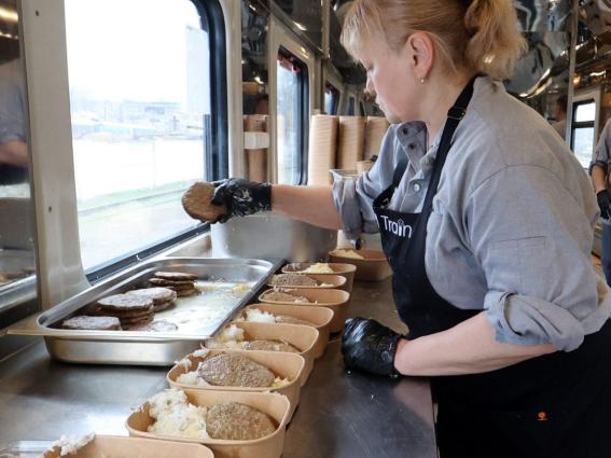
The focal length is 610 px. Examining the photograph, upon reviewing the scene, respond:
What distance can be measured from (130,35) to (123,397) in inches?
70.8

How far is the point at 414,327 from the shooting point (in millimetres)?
1441

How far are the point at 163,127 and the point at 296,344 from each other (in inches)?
74.1

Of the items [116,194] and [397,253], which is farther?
[116,194]

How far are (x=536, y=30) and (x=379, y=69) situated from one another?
3.83 meters

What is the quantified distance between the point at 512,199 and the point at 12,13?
50.7 inches

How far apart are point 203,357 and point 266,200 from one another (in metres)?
0.76

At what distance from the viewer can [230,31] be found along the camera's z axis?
125 inches

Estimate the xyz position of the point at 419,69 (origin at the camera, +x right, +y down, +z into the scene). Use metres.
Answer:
(0.23, -0.32, 1.21)

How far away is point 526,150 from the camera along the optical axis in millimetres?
1051

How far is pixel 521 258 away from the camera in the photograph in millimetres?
997

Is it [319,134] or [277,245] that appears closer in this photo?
[277,245]

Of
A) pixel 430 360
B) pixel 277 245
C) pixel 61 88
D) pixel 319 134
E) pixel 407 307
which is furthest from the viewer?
pixel 319 134

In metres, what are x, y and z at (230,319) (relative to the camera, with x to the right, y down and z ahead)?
(-0.18, 0.22, 1.52)

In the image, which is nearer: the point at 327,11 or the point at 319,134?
the point at 319,134

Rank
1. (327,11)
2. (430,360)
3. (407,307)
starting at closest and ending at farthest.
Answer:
(430,360)
(407,307)
(327,11)

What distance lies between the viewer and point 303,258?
236 centimetres

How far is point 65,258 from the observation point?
182 centimetres

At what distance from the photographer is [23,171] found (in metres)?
1.65

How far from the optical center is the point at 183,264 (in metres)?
2.26

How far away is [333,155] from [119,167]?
1.52 metres

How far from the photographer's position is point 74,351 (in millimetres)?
1481

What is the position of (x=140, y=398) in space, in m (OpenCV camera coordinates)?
(-0.34, 0.36, 1.32)
